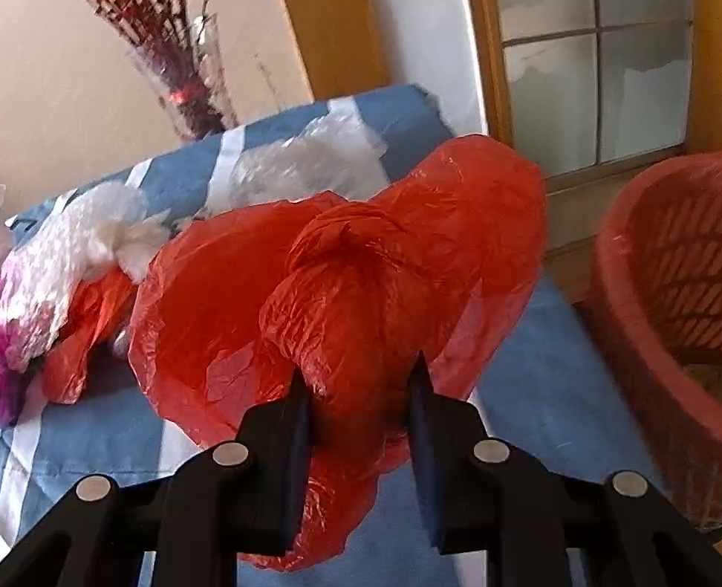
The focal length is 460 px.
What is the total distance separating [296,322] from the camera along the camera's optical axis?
0.353 ft

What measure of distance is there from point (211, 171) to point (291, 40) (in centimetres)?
50.9

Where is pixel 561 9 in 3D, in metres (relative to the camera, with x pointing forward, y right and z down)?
(1.059, 0.592, -0.816)

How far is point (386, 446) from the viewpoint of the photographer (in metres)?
0.113

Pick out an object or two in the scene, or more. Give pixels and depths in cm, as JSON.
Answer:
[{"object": "red plastic bag", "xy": [341, 281], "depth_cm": 10.8}]

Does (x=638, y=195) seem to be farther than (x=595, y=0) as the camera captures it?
No

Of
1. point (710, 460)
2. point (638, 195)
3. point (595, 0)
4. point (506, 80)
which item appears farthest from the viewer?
point (595, 0)

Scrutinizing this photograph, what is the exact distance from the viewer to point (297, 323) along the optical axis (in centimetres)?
10.7

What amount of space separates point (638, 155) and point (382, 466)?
1774 mm

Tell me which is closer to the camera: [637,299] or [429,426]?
[429,426]

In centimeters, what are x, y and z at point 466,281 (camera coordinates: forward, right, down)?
(11.6, 2.7, -0.3)

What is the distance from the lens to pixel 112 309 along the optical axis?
0.250 metres

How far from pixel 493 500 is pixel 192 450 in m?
0.184

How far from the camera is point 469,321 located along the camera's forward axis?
0.396ft

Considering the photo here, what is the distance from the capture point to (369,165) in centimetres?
37.8

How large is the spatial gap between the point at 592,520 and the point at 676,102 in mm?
1823

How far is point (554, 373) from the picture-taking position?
201mm

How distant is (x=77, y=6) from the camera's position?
659 mm
